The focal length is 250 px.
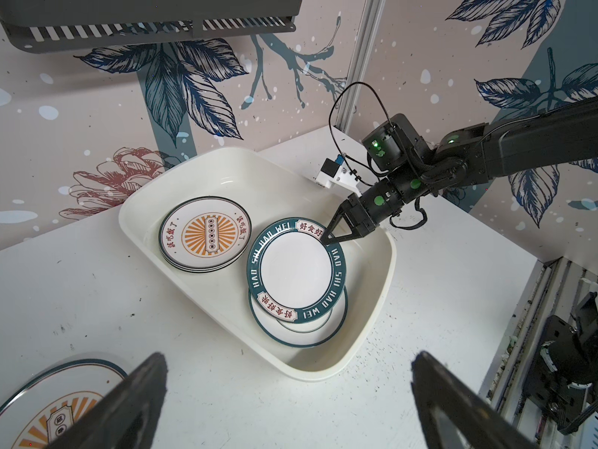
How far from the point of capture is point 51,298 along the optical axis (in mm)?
407

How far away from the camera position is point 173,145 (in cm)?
58.5

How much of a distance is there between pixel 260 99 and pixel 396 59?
16.36 inches

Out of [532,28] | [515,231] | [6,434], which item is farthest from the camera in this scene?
[515,231]

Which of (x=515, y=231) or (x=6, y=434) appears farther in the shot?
(x=515, y=231)

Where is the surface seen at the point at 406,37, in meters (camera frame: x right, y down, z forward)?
(0.295, -0.482, 0.699)

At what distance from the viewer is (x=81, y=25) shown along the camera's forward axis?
27.1 cm

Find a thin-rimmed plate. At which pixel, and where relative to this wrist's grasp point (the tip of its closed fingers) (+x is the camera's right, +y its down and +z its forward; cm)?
(319,334), offset (3.9, 12.5, 34.0)

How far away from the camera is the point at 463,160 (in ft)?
1.133

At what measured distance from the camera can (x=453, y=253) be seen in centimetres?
61.0

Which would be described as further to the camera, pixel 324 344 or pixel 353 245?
pixel 353 245

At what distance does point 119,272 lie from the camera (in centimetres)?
45.4

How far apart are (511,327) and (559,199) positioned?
32.4 centimetres

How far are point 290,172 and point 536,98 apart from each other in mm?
552

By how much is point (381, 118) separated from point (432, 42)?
23.5 cm

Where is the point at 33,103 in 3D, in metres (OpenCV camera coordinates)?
(-0.426, -0.181, 0.382)

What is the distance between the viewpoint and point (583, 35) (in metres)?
0.484

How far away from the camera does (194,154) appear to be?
0.633 metres
